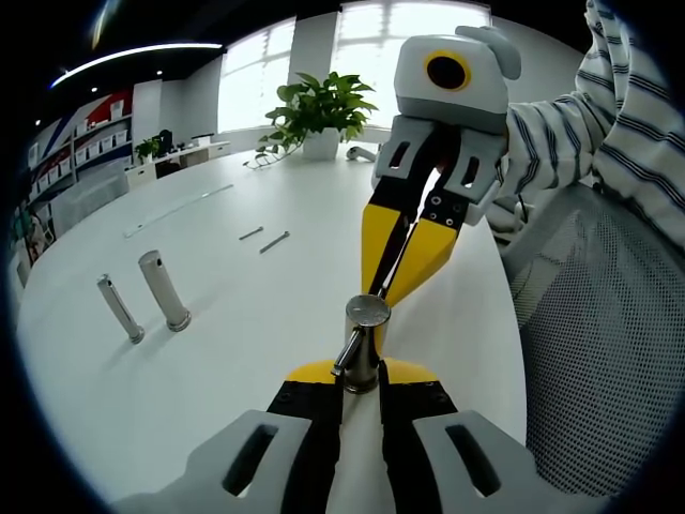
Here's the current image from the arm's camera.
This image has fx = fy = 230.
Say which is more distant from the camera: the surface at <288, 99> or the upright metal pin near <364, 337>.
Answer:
The surface at <288, 99>.
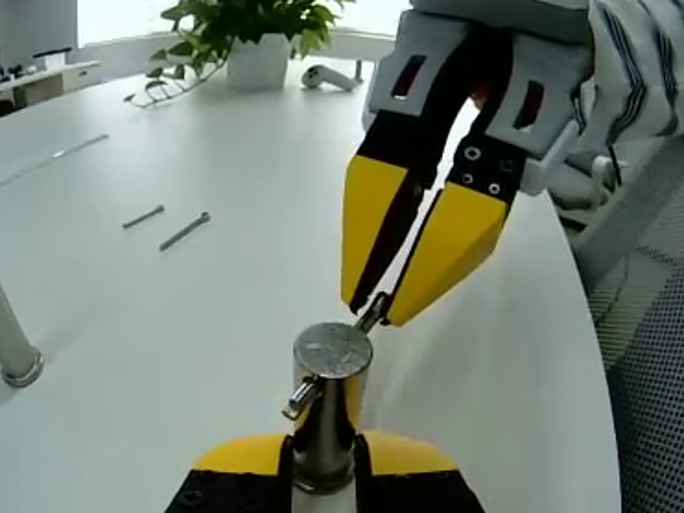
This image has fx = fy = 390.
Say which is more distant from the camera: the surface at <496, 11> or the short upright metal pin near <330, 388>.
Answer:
The surface at <496, 11>.
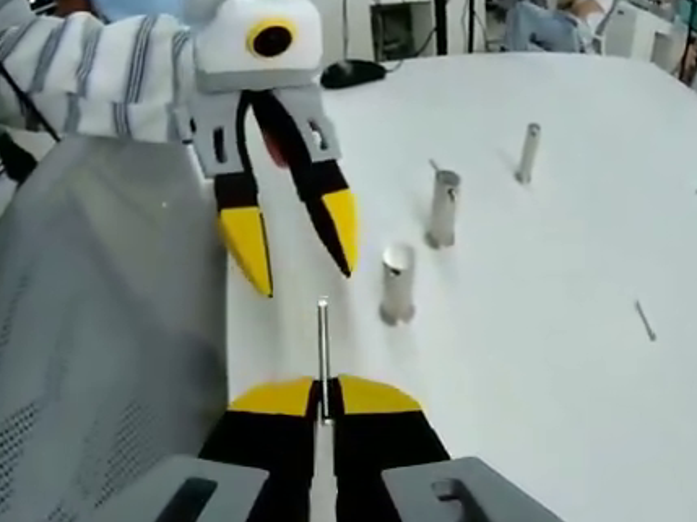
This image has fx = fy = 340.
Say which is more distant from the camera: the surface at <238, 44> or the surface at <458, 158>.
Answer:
The surface at <458, 158>.
